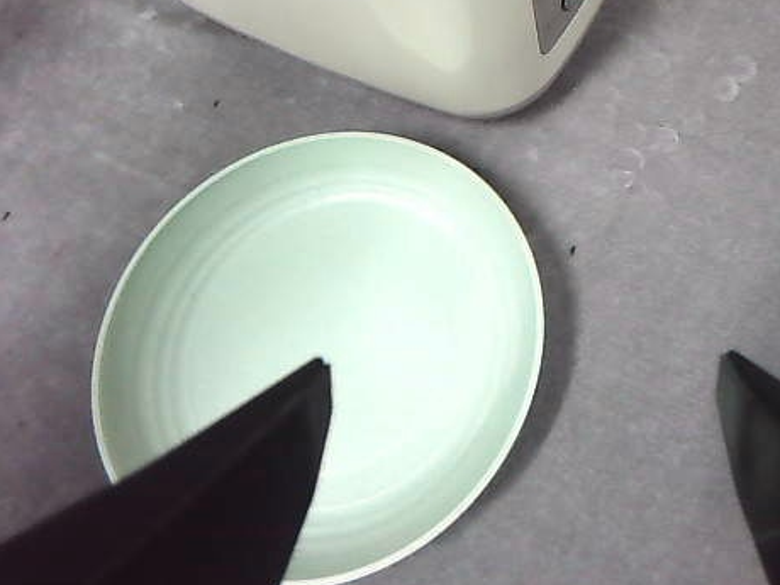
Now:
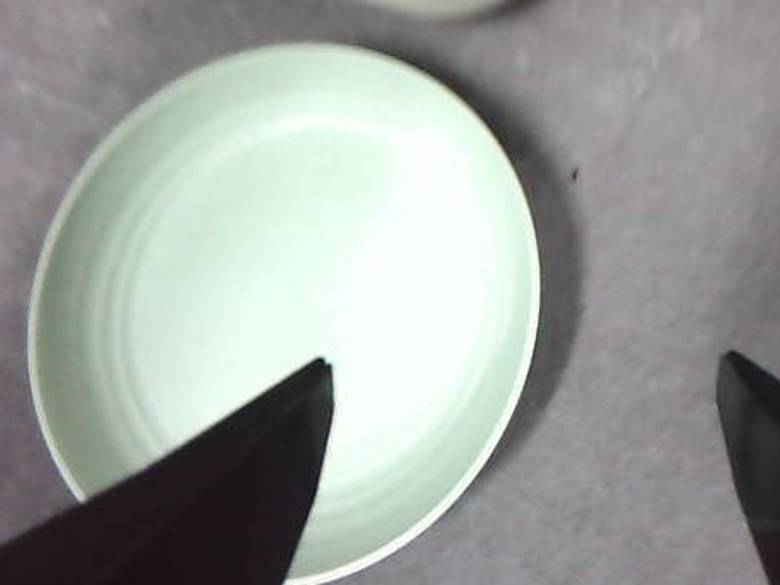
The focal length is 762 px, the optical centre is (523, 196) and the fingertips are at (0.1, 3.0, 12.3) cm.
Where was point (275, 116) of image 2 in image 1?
[325, 189]
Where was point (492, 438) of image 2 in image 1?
[493, 465]
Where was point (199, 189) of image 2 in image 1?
[253, 246]
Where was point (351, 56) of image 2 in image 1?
[393, 142]
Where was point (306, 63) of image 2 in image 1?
[354, 146]
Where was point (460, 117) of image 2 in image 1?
[483, 194]
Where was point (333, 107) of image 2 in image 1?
[374, 184]
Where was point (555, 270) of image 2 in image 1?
[553, 327]
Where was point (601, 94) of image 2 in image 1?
[596, 186]
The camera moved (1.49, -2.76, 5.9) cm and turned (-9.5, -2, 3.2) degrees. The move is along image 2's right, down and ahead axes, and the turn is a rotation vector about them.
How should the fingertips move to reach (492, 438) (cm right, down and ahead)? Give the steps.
Same point in image 1: (493, 465)
Lens distortion: small
Corrected for the turn = (493, 465) rotated by (9.5, 2, -3.2) degrees = (531, 330)
Parallax in y = 330 - 438 = -108 px
Pixels from centre = 330 - 196 = 134 px
Depth = (focal length × move down - pixels from centre × move ahead) / parallax = (762 × (-2.76) - 134 × 5.9) / (-108) = (-2103.12 - 790.6) / (-108) = -2893.72 / (-108) = 26.8 cm
Right of the camera = (x - centre x) × depth / focal length = (492 - 523) × 26.8 / 762 = -1.1 cm
Down from the camera = (y - centre y) × depth / focal length = (438 - 196) × 26.8 / 762 = 8.5 cm
From the fingertips = (right, down, depth) - fingertips = (-1.1, 8.5, 26.8) - (0.1, 3.0, 12.3) = (-1.2, 5.5, 14.5) cm
Between the fingers? no
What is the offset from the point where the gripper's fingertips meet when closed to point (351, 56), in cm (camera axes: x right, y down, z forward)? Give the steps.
Same point in image 1: (393, 142)
Lens distortion: small
Corrected for the turn = (393, 142) rotated by (9.5, 2, -3.2) degrees = (411, 20)
Parallax in x = 411 - 351 = 60 px
Pixels from centre = 411 - 523 = -112 px
Depth = (focal length × move right - pixels from centre × move ahead) / parallax = (762 × 1.49 - (-112) × 5.9) / 60 = (1135.38 - (-660.8)) / 60 = 1796.18 / 60 = 29.9 cm
Right of the camera = (x - centre x) × depth / focal length = (351 - 523) × 29.9 / 762 = -6.7 cm
Down from the camera = (y - centre y) × depth / focal length = (56 - 196) × 29.9 / 762 = -5.5 cm
From the fingertips = (right, down, depth) - fingertips = (-6.7, -5.5, 29.9) - (0.1, 3.0, 12.3) = (-6.8, -8.5, 17.6) cm
Between the fingers? no
